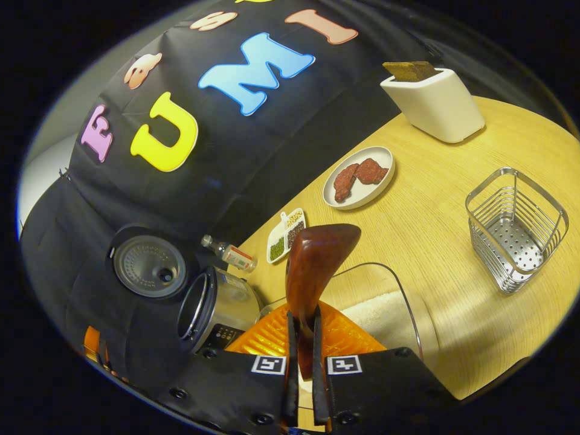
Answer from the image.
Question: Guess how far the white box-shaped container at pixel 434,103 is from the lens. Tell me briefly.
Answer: Approximately 0.191 m.

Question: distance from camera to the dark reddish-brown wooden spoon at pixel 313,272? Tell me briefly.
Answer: 0.090 m or so.

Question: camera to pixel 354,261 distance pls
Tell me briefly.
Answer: 0.326 m from the camera.

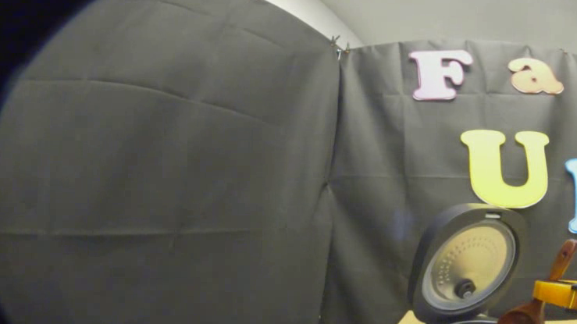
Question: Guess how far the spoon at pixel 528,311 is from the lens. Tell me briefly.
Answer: Approximately 0.141 m.

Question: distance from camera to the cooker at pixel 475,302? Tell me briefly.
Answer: 0.312 m or so.

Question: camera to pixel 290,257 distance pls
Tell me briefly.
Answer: 0.794 m from the camera.

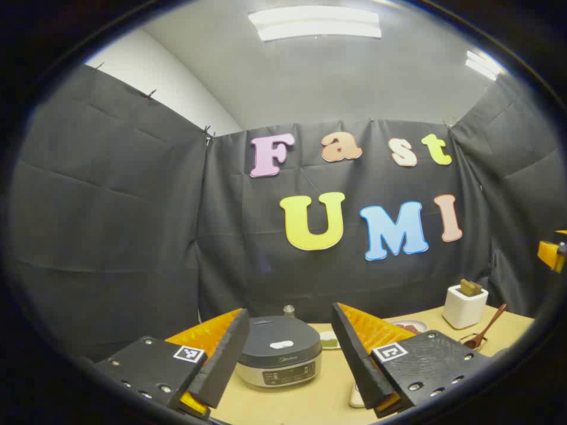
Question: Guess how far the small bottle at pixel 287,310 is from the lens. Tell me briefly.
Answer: Approximately 0.623 m.

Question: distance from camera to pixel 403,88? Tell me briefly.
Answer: 1.664 m or so.

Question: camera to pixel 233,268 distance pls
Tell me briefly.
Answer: 0.981 m from the camera.

